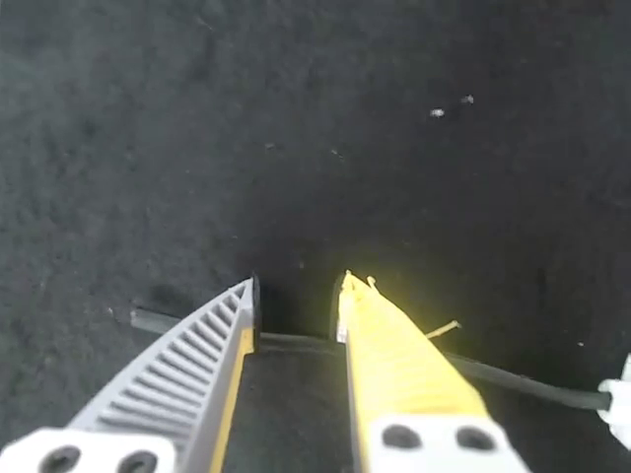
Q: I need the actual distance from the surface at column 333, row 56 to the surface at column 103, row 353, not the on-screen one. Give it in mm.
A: 97
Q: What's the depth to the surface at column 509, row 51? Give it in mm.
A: 115
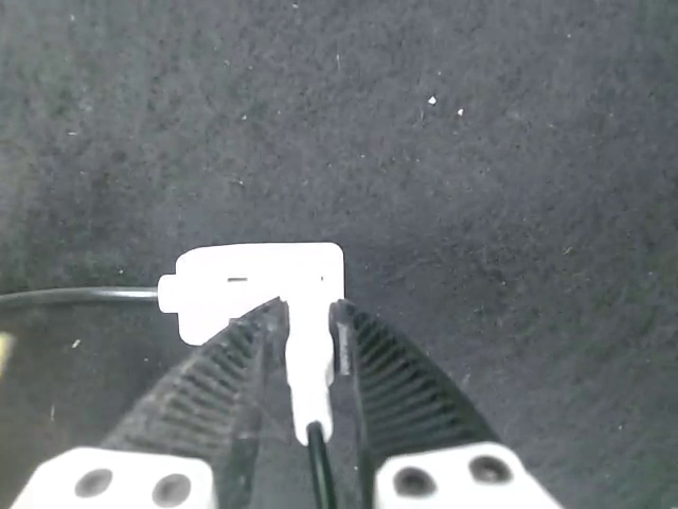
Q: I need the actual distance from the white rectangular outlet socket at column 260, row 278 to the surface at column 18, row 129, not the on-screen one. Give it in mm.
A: 69
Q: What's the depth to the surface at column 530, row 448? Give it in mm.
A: 154
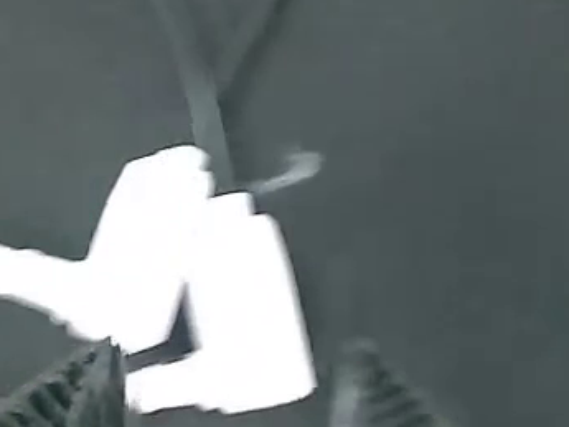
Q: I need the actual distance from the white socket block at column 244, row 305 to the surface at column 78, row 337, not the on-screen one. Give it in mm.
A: 47
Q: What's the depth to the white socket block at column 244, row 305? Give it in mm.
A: 209
